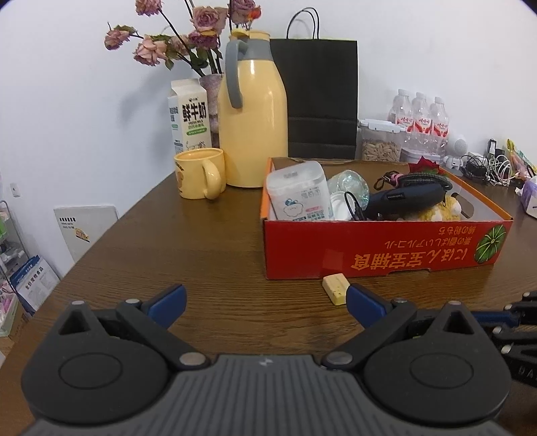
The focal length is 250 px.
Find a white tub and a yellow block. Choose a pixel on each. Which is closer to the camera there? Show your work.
White tub: pixel (298, 193), depth ≈ 25.8 cm
Yellow block: pixel (334, 289), depth ≈ 22.4 cm
Compare the depths: 22.4 < 25.8
Answer: yellow block
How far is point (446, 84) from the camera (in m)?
0.54
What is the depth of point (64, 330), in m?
0.06
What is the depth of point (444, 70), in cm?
51.3
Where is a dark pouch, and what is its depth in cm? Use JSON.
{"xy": [402, 198], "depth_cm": 27.7}
